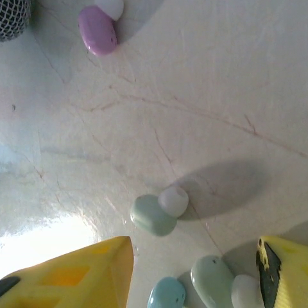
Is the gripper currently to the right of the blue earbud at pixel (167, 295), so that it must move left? yep
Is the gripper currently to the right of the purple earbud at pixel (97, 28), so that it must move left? yep
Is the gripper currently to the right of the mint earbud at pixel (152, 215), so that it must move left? yep
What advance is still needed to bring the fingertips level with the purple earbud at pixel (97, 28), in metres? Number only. 0.053
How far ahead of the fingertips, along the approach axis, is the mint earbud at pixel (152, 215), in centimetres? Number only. 1.3
